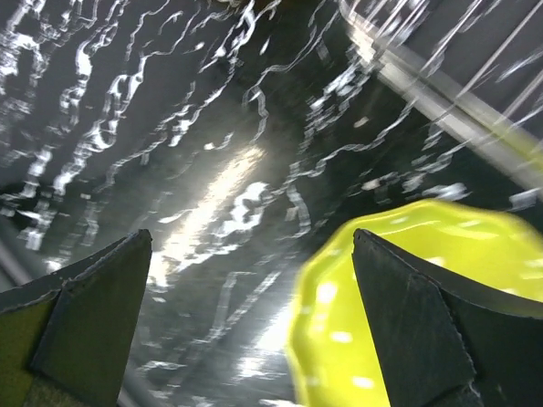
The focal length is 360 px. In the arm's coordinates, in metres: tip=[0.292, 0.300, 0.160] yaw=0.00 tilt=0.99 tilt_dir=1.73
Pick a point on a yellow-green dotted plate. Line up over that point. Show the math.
Yellow-green dotted plate: at (491, 247)
Going straight down, the gripper lands at: (293, 233)
Error right in the picture ≈ 0.136 m
Error up in the picture ≈ -0.010 m
Picture right, in the arm's axes = (cos(yaw), sin(yaw)) = (cos(0.00), sin(0.00)) = (1.000, 0.000)
Picture up, in the arm's axes = (-sin(yaw), cos(yaw)) = (0.000, 1.000)
Move = error right × picture right + error up × picture up = 0.136 × (1.000, 0.000) + (-0.010) × (0.000, 1.000) = (0.136, -0.010) m
Target = tip + move = (0.292, 0.300) + (0.136, -0.010) = (0.428, 0.290) m
Distance to move = √(0.136² + (-0.010)²) = 0.136 m
Lined up already (within 0.02 m)? 0.136 ≥ 0.02, so no
